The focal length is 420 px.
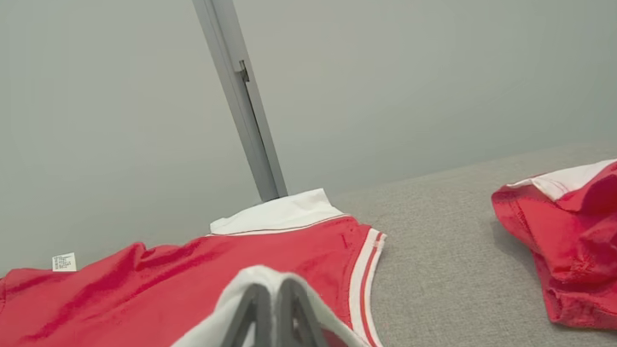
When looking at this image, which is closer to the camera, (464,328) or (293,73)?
(464,328)

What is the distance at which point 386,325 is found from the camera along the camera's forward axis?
0.906ft

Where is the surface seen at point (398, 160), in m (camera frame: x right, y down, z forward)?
(0.159, -0.020, 0.795)

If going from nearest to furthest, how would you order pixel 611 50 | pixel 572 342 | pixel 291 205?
1. pixel 572 342
2. pixel 291 205
3. pixel 611 50

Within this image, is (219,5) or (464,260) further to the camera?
(219,5)

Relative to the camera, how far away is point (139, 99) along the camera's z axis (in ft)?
2.555

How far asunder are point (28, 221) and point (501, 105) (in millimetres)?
972

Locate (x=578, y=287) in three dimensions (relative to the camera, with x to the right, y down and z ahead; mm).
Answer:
(162, 69, 260)

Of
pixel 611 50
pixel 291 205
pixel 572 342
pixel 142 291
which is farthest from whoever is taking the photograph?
pixel 611 50

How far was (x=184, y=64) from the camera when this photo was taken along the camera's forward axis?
756 millimetres

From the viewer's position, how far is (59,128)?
0.803 metres

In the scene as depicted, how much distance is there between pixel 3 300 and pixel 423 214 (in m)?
0.450

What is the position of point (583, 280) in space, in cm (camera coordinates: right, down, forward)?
(16.1, 6.3, 25.5)

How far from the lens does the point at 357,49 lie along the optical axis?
2.376 feet

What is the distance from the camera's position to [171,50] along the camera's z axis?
0.748 meters

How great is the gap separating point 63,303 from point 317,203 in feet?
0.918

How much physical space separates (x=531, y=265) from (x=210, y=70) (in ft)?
1.999

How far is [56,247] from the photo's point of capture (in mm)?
904

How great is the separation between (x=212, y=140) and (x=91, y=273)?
1.435 feet

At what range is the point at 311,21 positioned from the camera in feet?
2.335

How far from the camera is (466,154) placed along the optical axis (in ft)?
2.569

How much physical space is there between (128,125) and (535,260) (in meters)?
0.719

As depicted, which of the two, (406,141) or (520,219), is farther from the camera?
(406,141)
